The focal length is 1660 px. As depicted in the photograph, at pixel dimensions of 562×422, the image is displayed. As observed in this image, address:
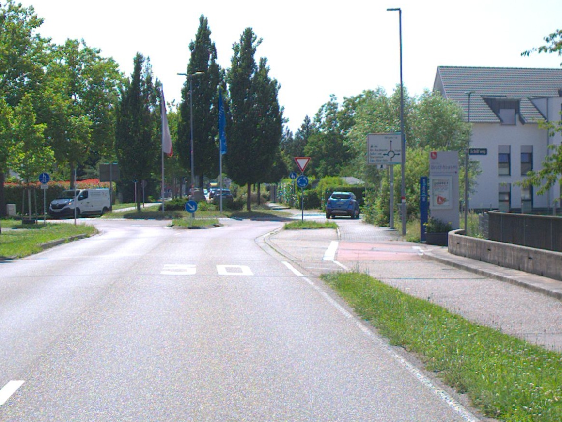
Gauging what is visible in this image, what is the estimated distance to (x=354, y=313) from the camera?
65.3ft

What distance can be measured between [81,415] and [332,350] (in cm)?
484

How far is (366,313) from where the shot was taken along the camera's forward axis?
65.5 feet

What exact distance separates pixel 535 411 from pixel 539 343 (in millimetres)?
6330

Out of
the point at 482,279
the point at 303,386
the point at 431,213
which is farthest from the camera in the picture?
the point at 431,213

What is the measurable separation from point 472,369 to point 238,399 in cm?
216

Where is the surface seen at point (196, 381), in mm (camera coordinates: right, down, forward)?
(-647, 1295, 12711)

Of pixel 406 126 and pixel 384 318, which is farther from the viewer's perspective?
pixel 406 126

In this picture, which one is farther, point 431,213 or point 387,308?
point 431,213

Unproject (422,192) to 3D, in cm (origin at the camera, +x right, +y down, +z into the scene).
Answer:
(606, -77, 7152)

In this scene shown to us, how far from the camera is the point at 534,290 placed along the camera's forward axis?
81.8ft

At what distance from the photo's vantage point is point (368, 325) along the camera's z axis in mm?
18206

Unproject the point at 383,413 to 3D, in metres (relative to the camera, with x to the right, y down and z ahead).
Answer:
(0.68, 1.33, 11.02)

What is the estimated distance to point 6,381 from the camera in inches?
493

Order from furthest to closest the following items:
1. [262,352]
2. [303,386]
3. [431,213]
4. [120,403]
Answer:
[431,213]
[262,352]
[303,386]
[120,403]

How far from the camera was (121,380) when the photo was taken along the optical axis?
12719mm

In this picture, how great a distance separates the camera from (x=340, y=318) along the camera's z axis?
19.2 meters

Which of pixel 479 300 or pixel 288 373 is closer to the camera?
pixel 288 373

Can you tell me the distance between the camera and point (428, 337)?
16269 mm

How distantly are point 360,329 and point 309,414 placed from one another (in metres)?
6.69

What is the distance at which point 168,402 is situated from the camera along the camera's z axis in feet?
37.7

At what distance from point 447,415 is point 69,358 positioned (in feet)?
14.4

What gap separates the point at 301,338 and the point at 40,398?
203 inches
